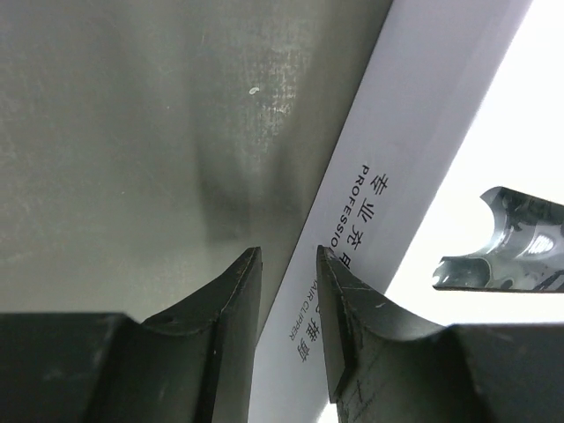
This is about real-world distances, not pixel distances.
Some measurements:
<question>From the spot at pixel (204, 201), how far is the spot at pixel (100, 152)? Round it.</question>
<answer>Approx. 4 cm</answer>
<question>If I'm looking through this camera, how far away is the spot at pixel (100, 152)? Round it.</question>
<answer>Approx. 12 cm</answer>
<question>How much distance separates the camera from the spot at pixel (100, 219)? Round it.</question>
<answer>Approx. 13 cm</answer>
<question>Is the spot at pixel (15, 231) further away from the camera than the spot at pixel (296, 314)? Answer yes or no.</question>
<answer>No</answer>
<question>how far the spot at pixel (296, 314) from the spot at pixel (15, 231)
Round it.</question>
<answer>Approx. 12 cm</answer>
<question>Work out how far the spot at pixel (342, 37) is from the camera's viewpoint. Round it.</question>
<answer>Approx. 14 cm</answer>
